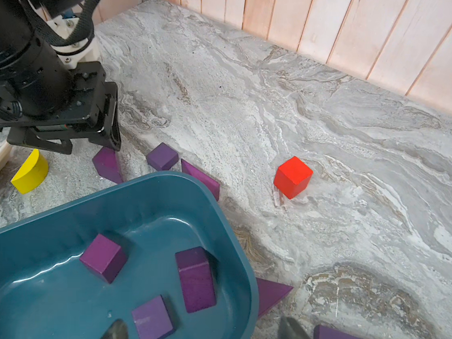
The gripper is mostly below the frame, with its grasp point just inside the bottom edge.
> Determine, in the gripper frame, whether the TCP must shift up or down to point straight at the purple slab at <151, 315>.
Down.
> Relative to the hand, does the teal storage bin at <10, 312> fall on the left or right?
Left.
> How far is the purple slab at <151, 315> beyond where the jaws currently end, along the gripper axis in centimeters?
Around 10.5 centimetres.
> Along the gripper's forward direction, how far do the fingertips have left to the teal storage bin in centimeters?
Around 11.7 centimetres.
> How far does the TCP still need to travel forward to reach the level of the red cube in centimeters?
Around 22.7 centimetres.
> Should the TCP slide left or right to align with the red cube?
Right.
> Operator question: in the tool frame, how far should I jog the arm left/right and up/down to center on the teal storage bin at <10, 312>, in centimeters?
19.0 centimetres to the left and 13.6 centimetres down.
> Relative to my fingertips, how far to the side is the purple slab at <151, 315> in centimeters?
5.2 centimetres to the left.
